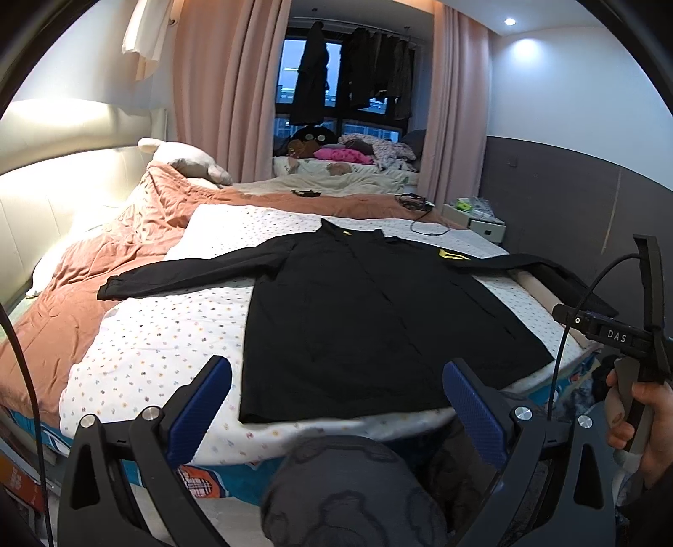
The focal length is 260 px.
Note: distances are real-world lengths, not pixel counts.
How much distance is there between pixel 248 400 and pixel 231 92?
6.118 ft

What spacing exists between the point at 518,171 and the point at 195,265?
2.145 metres

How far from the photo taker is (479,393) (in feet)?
0.256

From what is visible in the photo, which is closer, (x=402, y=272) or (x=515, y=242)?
(x=402, y=272)

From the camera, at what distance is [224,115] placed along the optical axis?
4.485 feet

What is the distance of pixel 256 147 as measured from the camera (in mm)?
1539

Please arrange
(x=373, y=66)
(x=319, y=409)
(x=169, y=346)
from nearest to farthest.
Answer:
1. (x=319, y=409)
2. (x=169, y=346)
3. (x=373, y=66)

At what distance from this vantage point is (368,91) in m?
1.695

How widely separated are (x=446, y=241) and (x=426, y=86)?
81.31 inches

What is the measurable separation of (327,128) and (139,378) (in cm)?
243.5

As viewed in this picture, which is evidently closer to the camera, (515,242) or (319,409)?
(319,409)

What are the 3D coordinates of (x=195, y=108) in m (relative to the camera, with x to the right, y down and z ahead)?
(-0.967, -1.245, 1.306)

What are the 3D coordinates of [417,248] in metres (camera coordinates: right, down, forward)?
(0.280, -0.129, 0.831)

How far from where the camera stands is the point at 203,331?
1.285 ft

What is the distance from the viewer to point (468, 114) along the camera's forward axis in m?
1.541

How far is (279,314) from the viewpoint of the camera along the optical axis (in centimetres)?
44.8

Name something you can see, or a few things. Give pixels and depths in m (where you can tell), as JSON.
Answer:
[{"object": "bed", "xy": [139, 358], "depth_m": 0.303}, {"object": "white dotted sheet", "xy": [168, 337], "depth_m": 0.362}, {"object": "rust-orange duvet", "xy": [105, 253]}, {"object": "window", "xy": [337, 84]}]

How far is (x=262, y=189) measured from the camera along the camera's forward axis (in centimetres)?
132.2
